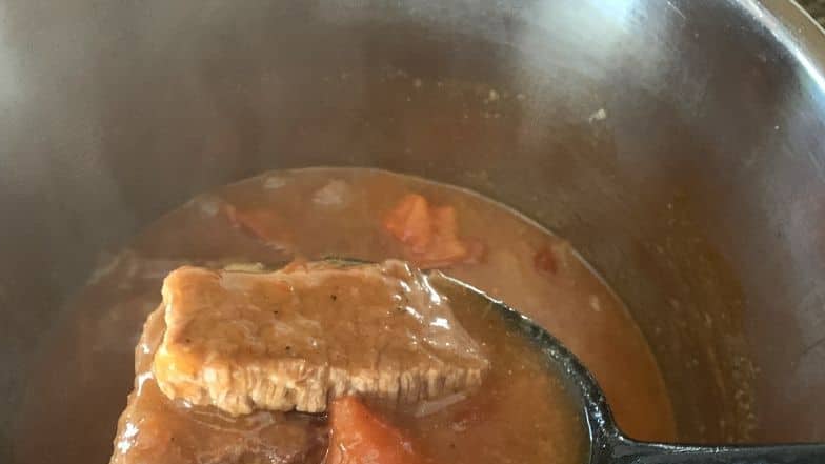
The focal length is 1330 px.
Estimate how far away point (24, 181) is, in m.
0.314
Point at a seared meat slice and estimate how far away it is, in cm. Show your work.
Pixel: (312, 337)
Edges: (166, 337), (482, 349)
Apparent span = sqrt((482 - 166)**2 + (349 - 337)**2) = 316 px
Real span ~ 6.2 cm
Depth = focal length * real span / apparent span = 1330 * 6.2 / 316 = 26.1 cm
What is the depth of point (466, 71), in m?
0.337
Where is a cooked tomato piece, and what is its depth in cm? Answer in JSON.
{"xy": [370, 462], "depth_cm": 26.2}
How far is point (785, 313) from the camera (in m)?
0.291
